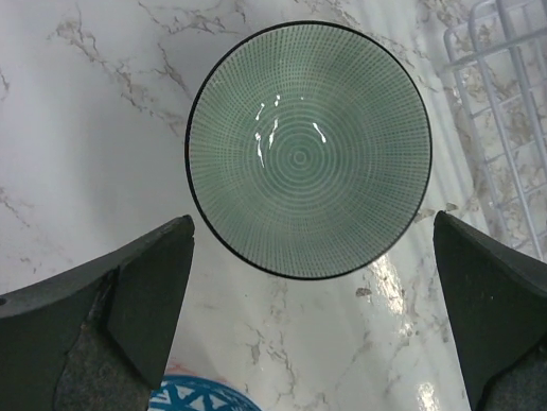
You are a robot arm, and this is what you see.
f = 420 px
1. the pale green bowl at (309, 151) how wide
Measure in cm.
11.2 cm
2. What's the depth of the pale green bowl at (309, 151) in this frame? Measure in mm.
228 mm
